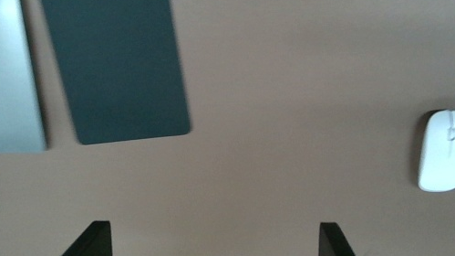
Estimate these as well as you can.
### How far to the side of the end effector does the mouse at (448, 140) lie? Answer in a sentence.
Centering the tool tip on the mouse at (448, 140) calls for a sideways translation of 28 centimetres right.

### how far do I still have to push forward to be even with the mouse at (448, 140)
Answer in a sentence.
The gripper's remaining advance to be level with the mouse at (448, 140) is 28 centimetres.

